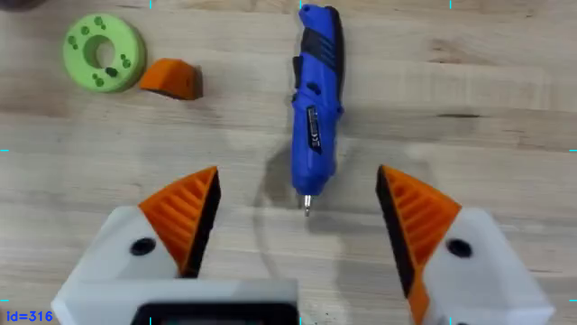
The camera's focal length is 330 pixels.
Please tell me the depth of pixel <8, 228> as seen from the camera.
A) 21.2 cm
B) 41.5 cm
B
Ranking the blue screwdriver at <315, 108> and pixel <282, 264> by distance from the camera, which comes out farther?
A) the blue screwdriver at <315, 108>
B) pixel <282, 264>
B
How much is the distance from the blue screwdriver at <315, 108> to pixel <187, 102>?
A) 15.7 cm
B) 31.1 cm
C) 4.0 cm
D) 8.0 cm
A
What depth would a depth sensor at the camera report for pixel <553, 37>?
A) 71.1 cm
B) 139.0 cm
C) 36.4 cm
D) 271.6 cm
C
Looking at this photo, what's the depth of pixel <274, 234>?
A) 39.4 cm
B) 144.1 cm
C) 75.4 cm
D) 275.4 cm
A
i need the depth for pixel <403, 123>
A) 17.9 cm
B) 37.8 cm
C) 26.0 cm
B
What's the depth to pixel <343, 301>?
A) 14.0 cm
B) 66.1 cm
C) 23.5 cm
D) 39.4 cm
D
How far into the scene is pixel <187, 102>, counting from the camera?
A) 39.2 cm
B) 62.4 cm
A
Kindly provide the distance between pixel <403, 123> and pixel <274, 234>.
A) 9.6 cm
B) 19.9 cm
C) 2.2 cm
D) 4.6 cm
B
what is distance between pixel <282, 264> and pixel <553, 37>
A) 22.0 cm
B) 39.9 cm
B
